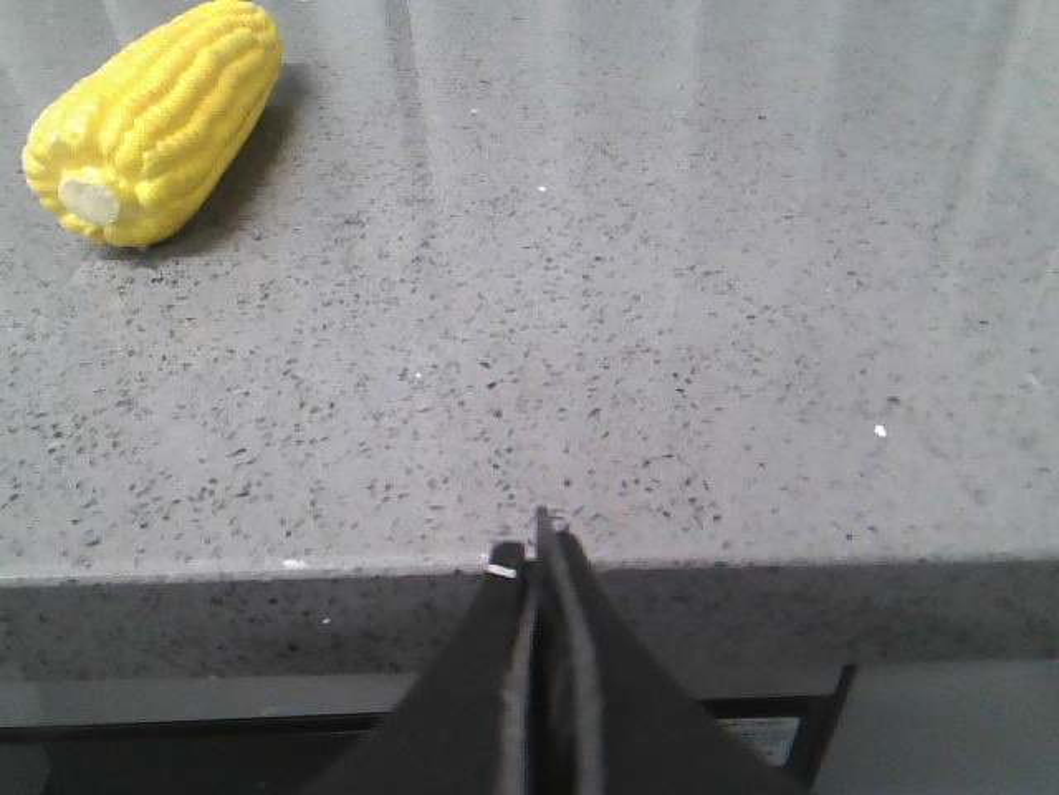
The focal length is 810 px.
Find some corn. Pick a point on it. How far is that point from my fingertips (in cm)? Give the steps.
Where the fingertips would meet: at (545, 602), depth: about 11.7 cm
Corn: at (129, 149), depth: about 24.1 cm
Forward = object depth - fingertip depth = 24.1 - 11.7 = 12.4 cm
Right of the fingertips: about -11.9 cm
Down from the fingertips: about -9.9 cm
Straight-line distance = sqrt(forward^2 + right^2 + down^2) = sqrt(12.4^2 + (-11.9)^2 + (-9.9)^2) = 19.8 cm
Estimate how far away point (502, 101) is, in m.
0.355
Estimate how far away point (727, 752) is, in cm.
6.5
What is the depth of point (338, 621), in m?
0.171
